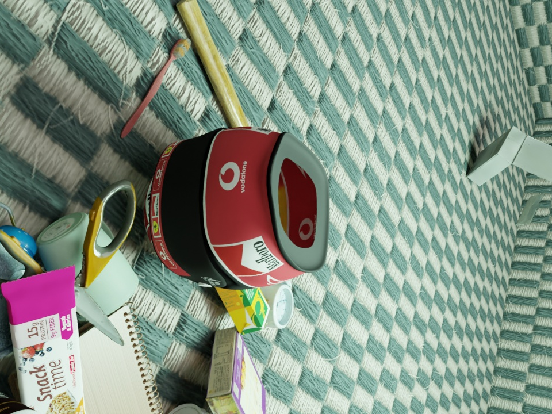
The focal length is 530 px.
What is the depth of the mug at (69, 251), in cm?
61.1
